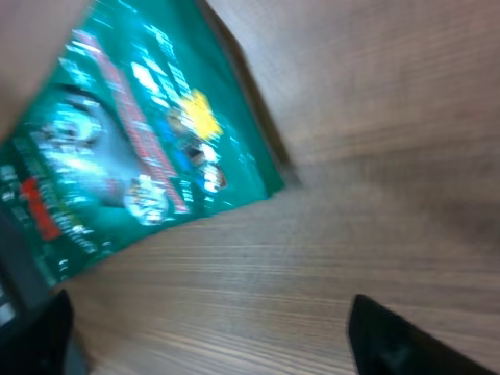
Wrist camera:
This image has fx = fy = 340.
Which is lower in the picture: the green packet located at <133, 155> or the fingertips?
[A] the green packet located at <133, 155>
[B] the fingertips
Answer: [B]
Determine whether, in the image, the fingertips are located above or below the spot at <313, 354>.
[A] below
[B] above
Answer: [B]
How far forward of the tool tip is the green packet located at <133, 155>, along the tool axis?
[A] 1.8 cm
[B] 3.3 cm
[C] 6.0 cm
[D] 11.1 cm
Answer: [D]
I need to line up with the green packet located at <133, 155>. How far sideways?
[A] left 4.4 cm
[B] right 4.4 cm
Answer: [A]
